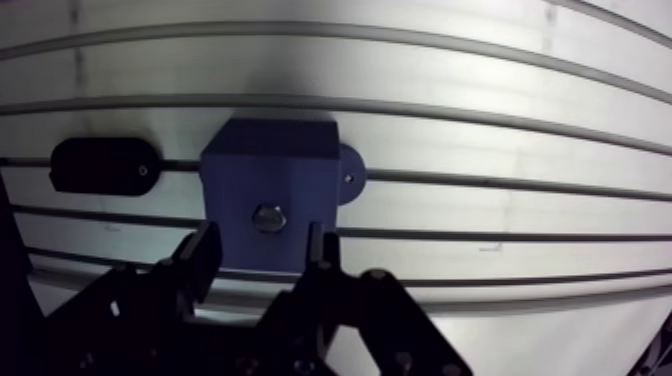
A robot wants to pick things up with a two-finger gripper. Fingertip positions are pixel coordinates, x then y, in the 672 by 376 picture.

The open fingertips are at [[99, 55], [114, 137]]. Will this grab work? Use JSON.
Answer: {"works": false, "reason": "misses"}

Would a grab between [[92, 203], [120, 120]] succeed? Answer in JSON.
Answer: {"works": false, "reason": "slips"}

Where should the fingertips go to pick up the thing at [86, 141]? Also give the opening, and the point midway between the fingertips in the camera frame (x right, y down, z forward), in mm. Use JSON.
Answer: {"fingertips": [[98, 125], [111, 201]], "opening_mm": 65, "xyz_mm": [-179, -27, 263]}

